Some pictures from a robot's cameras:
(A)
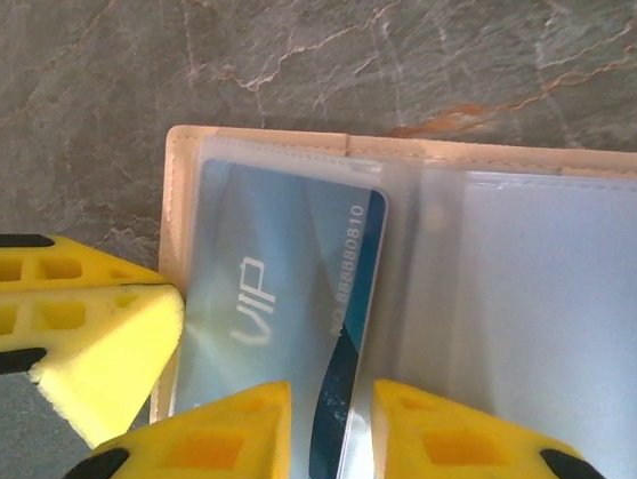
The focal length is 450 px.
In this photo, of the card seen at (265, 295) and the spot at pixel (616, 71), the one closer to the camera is the spot at pixel (616, 71).
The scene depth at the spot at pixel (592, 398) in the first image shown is 7.3 cm.
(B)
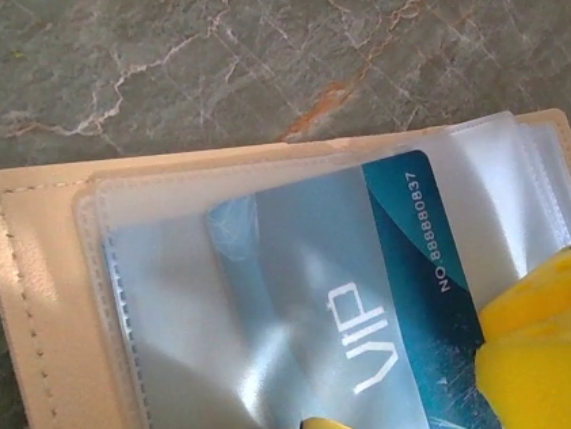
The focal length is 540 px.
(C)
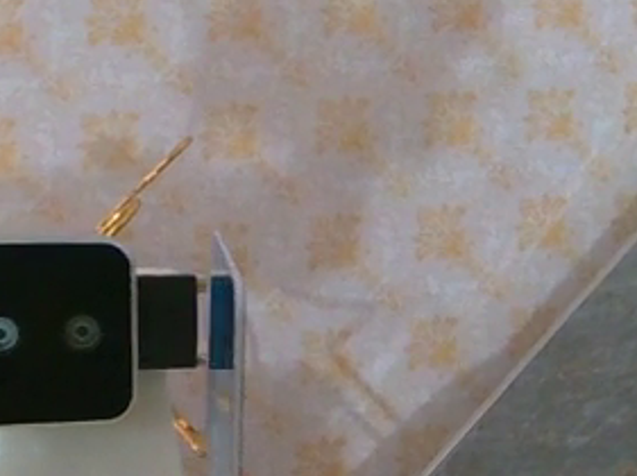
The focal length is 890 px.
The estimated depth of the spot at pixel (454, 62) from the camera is 77.0 cm.
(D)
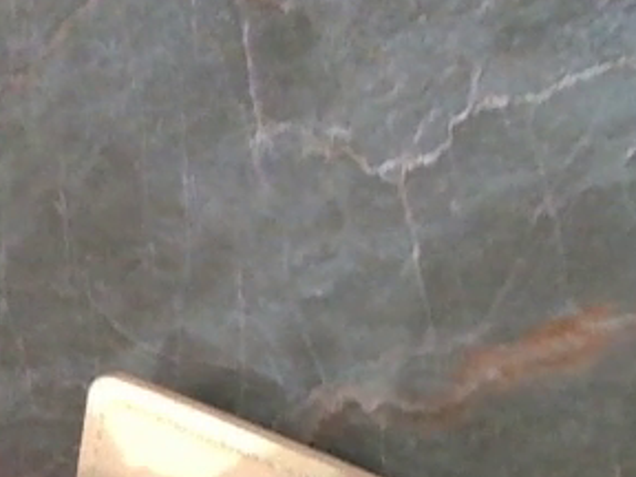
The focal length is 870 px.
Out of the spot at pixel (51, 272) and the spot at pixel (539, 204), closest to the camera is the spot at pixel (539, 204).
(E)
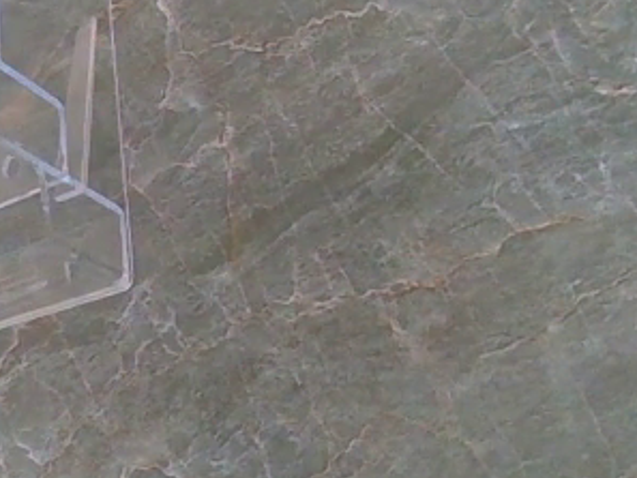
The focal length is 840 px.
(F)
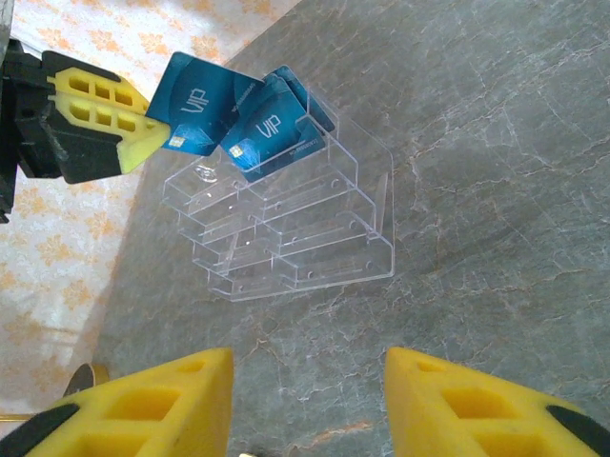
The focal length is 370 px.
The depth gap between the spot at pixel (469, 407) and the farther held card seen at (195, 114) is 16.2 cm.
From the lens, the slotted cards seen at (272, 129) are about 26.4 cm away.
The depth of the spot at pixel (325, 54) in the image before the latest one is 21.0 cm.
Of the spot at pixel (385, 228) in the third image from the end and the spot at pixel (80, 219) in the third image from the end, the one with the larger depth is the spot at pixel (80, 219) in the third image from the end.
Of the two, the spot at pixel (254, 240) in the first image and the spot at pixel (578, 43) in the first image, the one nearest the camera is the spot at pixel (578, 43) in the first image.
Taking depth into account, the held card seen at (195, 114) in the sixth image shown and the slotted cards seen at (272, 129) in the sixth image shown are 5.4 cm apart.
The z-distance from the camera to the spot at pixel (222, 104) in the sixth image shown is 23.5 cm.
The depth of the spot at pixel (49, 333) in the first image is 9.7 cm.
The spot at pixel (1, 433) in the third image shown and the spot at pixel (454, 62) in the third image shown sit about 63.2 cm from each other.
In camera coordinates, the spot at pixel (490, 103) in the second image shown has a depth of 15.9 cm.
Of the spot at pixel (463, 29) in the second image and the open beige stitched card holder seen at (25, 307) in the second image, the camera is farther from the spot at pixel (463, 29) in the second image.
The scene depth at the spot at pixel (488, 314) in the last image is 21.1 cm.
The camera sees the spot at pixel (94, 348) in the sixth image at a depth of 63.3 cm.
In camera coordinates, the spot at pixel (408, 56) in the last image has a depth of 32.8 cm.
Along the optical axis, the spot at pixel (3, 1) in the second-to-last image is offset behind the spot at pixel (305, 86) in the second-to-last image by 6.2 cm.
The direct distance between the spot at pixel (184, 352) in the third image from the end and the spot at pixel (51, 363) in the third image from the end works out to 3.7 cm.
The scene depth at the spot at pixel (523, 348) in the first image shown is 7.9 cm.
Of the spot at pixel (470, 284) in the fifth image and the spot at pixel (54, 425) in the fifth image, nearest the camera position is the spot at pixel (470, 284) in the fifth image.
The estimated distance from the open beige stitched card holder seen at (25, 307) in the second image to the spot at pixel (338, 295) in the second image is 5.4 cm.
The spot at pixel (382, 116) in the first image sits 10.0 cm from the camera.
